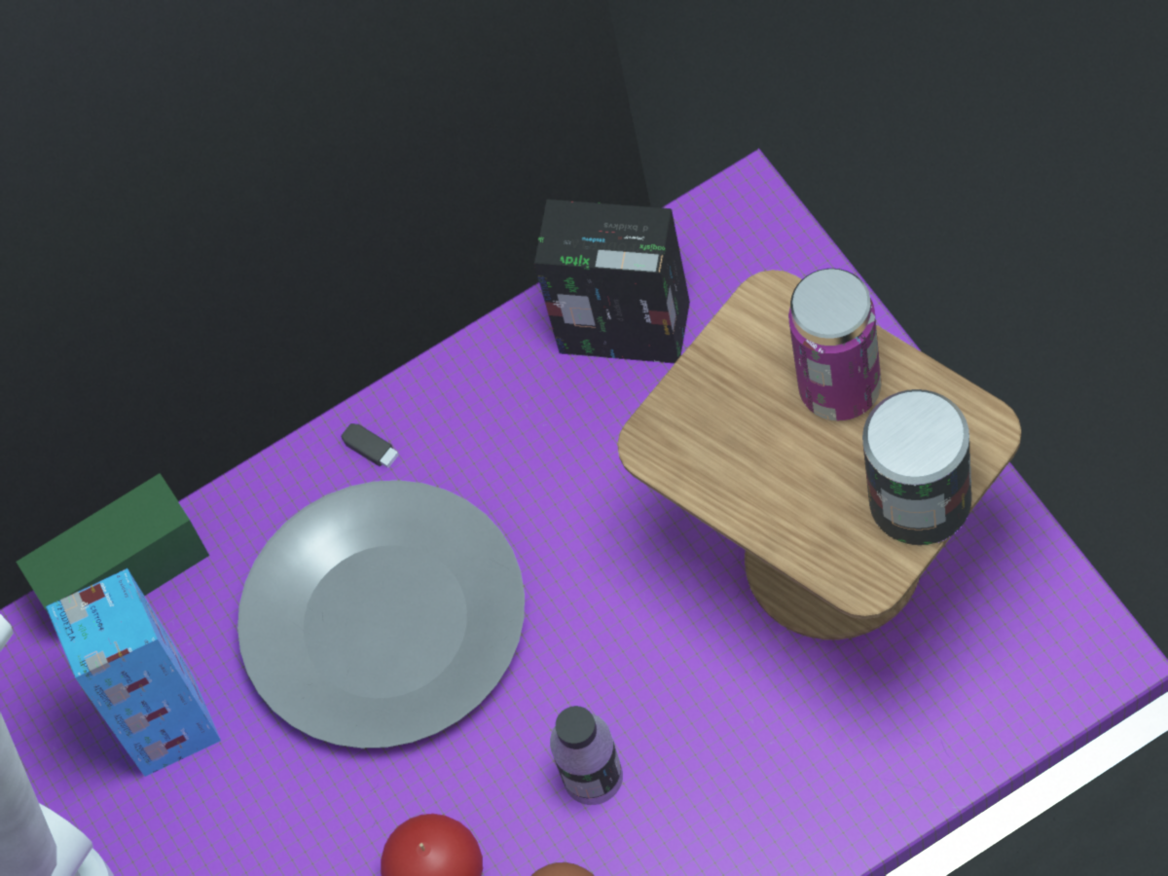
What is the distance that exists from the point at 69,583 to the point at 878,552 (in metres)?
0.667

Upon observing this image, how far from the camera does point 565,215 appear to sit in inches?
98.85

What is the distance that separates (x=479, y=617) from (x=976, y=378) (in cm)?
115.9

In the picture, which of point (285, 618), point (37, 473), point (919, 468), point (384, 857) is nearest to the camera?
point (919, 468)

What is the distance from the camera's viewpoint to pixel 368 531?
2570 millimetres

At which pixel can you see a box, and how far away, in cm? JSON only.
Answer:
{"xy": [133, 673], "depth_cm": 235.5}

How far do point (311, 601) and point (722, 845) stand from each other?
15.58 inches

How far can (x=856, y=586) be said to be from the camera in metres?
2.266

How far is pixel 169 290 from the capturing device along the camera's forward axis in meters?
2.905

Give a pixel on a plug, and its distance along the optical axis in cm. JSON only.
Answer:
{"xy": [369, 445], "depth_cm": 260.1}

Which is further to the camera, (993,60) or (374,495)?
(993,60)

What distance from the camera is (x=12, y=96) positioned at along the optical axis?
8.434 ft

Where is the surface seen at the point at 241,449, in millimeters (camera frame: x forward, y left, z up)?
(3189, 346, -11)

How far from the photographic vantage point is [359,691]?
8.240 ft

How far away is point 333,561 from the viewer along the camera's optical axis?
2.565 m

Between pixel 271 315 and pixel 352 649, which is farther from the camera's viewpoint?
pixel 271 315

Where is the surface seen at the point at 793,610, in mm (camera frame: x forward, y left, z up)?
(2491, -166, -136)

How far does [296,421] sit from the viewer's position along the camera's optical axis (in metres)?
3.207

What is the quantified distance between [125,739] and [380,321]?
31.74 inches
